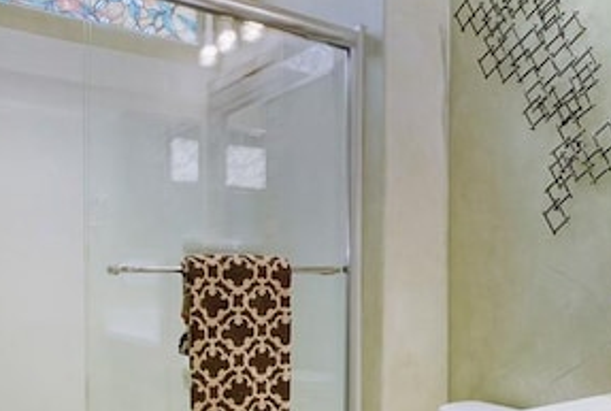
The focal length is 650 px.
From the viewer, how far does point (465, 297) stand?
198 centimetres

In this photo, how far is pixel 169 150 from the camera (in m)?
2.52

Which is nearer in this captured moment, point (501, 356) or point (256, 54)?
point (501, 356)

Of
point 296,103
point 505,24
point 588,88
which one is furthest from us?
point 296,103

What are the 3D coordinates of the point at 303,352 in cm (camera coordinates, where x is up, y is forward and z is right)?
(-48, 211, 0)

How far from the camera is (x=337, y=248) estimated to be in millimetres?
2080

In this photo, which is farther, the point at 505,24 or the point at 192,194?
the point at 192,194

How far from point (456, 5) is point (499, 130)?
18.5 inches

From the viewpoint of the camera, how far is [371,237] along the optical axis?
2.01 metres

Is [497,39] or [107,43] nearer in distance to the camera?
[497,39]

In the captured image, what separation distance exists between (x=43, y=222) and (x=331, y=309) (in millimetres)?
1066

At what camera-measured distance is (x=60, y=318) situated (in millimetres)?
2456

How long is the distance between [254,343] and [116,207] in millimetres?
804

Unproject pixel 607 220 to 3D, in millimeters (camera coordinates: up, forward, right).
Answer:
(-32, 1541, 756)

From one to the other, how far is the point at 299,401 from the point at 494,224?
2.74 feet

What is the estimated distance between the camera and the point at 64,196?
2.51 m

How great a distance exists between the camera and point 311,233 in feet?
7.06

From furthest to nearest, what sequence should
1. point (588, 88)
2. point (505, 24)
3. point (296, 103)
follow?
point (296, 103), point (505, 24), point (588, 88)

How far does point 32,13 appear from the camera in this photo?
2547 millimetres

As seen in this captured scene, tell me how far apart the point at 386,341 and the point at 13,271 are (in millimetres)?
1313

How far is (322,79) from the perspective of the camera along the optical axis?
221 centimetres

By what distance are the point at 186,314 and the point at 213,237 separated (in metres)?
0.51

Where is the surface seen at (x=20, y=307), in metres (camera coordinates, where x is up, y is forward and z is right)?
(-0.36, 2.42, -0.94)
